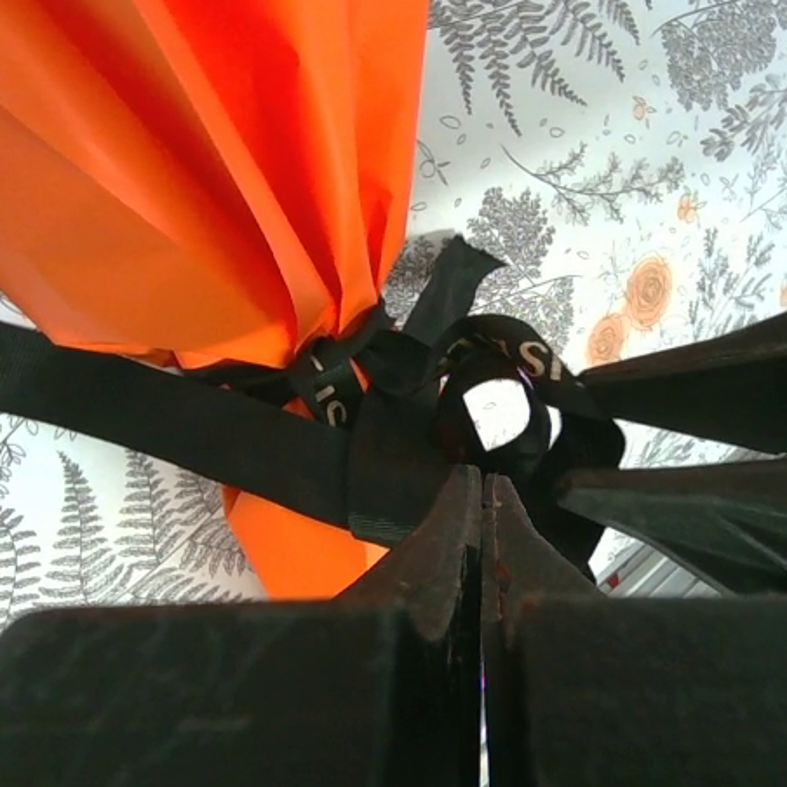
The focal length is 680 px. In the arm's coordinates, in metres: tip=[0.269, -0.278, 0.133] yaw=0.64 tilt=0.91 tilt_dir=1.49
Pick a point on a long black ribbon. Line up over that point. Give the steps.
Long black ribbon: pixel (100, 406)
Going straight down, the gripper lands at: (386, 444)
Gap right in the image ≈ -0.054 m
Gap up in the image ≈ 0.005 m
Image right, in the arm's axes = (cos(yaw), sin(yaw)) = (cos(0.64), sin(0.64)) = (0.802, 0.597)
Image up, in the arm's axes = (-sin(yaw), cos(yaw)) = (-0.597, 0.802)
Move = gap right · image right + gap up · image up = -0.054 · (0.802, 0.597) + 0.005 · (-0.597, 0.802) = (-0.046, -0.028) m
New position = tip + move = (0.269, -0.278) + (-0.046, -0.028) = (0.223, -0.306) m
Distance to move = √((-0.046)² + (-0.028)²) = 0.054 m
Already lined up (within 0.02 m)? 0.054 ≥ 0.02, so no
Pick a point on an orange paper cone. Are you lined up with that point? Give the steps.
Orange paper cone: pixel (187, 154)
Going straight down, the gripper lands at: (386, 444)
Gap right in the image ≈ -0.043 m
Gap up in the image ≈ 0.069 m
Image right, in the arm's axes = (cos(yaw), sin(yaw)) = (cos(0.64), sin(0.64)) = (0.802, 0.597)
Image up, in the arm's axes = (-sin(yaw), cos(yaw)) = (-0.597, 0.802)
Move = gap right · image right + gap up · image up = -0.043 · (0.802, 0.597) + 0.069 · (-0.597, 0.802) = (-0.076, 0.030) m
New position = tip + move = (0.269, -0.278) + (-0.076, 0.030) = (0.193, -0.248) m
Distance to move = √((-0.076)² + 0.030²) = 0.082 m
Lined up (within 0.02 m)? 0.082 ≥ 0.02, so no
